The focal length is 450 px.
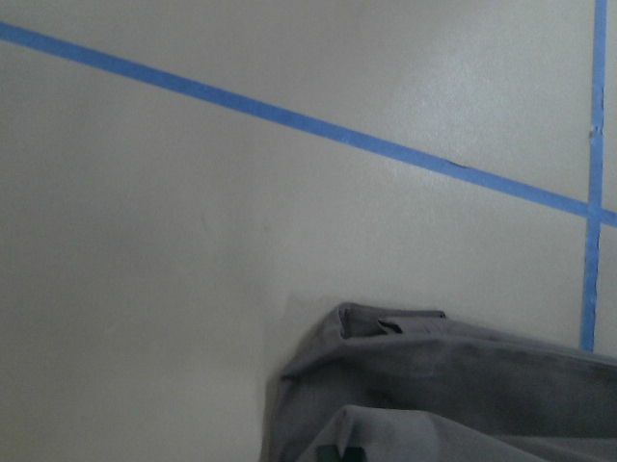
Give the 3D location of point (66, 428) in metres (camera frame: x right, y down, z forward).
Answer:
(-0.112, 0.090, 0.205)

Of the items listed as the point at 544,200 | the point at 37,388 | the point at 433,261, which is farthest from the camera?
the point at 544,200

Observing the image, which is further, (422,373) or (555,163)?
(555,163)

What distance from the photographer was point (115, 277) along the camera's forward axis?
0.224m

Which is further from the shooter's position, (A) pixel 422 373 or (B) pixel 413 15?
(B) pixel 413 15

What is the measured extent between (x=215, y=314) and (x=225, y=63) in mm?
145

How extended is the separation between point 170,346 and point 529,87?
10.86 inches

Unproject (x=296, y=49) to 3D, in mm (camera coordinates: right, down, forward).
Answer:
(-8, -112, 273)

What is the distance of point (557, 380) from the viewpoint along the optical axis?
250 mm

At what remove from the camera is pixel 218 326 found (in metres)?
0.228

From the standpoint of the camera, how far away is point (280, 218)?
24.7 centimetres

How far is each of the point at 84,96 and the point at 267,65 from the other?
0.103m

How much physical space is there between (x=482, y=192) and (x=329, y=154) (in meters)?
0.097

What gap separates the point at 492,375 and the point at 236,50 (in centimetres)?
23.5

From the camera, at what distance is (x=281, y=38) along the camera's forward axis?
0.273 m

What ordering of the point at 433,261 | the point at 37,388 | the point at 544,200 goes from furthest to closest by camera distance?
the point at 544,200 > the point at 433,261 > the point at 37,388

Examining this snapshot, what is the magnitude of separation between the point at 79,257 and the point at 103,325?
0.119ft

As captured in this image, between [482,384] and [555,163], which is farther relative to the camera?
[555,163]

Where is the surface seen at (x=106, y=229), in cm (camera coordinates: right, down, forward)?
(-10.3, -0.2, 22.9)

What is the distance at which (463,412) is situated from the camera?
0.787ft

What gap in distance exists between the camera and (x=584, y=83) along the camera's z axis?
1.012 feet

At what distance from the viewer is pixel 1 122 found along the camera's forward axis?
0.231m

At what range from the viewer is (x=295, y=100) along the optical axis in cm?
26.5
